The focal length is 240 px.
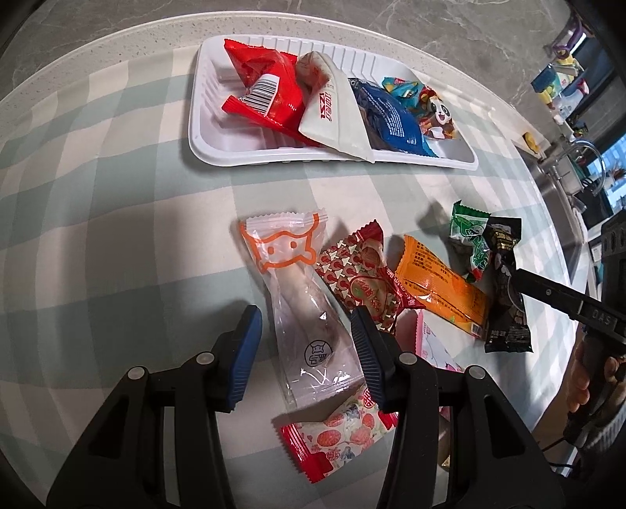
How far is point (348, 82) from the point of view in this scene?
0.477ft

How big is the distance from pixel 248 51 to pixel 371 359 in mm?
223

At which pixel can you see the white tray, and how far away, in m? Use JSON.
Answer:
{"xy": [274, 156], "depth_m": 0.128}

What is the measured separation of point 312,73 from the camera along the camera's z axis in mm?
159

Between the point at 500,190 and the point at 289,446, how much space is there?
377 millimetres

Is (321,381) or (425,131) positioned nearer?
(321,381)

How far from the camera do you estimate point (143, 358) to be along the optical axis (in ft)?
0.322

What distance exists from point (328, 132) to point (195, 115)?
0.276 feet

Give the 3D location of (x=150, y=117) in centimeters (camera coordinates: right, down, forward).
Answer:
(-12.8, -11.1, 14.7)

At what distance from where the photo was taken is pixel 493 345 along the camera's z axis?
0.476 ft

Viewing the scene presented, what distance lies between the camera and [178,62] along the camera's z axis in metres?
0.172

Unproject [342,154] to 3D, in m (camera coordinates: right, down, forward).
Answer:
(0.023, -0.061, 0.142)

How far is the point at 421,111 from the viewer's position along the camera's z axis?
189 millimetres

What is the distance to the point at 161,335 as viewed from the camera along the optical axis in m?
0.106

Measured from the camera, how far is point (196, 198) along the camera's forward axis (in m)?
0.136

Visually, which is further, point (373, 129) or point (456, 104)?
point (456, 104)

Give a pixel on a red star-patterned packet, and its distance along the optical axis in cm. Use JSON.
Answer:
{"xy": [363, 281], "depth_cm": 13.2}

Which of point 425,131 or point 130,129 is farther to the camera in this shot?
point 425,131

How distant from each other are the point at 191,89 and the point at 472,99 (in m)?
0.516
